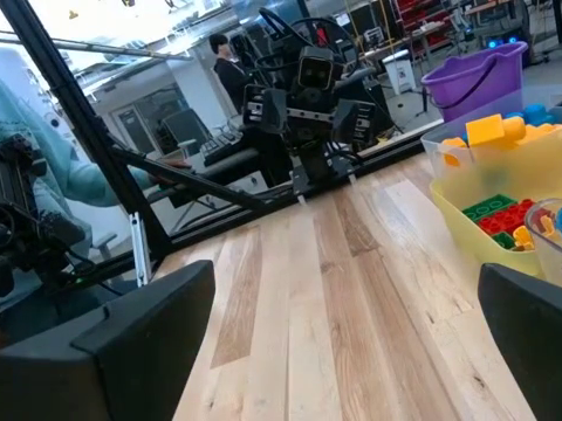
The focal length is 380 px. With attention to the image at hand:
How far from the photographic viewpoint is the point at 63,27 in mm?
4320

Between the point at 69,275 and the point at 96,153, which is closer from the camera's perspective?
the point at 96,153

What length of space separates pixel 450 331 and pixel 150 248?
63.7 cm

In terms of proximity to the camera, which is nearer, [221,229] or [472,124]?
[472,124]

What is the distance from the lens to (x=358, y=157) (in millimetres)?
775

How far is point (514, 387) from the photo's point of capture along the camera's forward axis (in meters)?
0.237

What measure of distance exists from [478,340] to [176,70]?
15.572 feet

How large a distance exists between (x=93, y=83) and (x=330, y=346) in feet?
16.054

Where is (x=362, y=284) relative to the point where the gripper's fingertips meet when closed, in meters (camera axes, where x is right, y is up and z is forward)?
(0.071, -0.064, 0.313)

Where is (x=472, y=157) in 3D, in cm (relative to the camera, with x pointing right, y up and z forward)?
(22.6, 6.3, 43.0)

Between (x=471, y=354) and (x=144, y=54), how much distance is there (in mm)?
4823

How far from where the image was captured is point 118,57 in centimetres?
442.5

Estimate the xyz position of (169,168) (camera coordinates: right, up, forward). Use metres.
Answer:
(-0.210, 0.079, 0.745)

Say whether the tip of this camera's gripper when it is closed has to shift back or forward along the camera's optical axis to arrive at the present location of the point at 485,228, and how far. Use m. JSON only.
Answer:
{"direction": "forward", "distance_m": 0.263}

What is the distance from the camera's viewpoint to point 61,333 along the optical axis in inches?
2.63

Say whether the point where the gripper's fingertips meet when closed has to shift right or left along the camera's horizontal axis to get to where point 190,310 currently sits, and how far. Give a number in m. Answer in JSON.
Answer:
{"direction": "left", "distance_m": 0.042}

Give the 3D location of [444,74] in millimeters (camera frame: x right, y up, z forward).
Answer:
(299, 250, 672)

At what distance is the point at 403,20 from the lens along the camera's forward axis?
4.483 m

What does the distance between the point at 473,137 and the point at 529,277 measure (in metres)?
0.378

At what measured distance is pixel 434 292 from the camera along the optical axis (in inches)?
13.92

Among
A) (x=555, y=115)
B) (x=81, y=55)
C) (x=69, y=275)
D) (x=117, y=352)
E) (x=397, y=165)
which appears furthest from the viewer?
(x=81, y=55)

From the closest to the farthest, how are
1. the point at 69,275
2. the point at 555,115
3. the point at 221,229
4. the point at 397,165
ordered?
the point at 555,115, the point at 397,165, the point at 221,229, the point at 69,275

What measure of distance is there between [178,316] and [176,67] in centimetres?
485.3

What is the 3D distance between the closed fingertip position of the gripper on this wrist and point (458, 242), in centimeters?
34.3

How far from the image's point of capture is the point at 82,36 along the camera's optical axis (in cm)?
436.3

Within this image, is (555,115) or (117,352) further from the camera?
(555,115)

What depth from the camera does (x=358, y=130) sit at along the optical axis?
0.529 meters
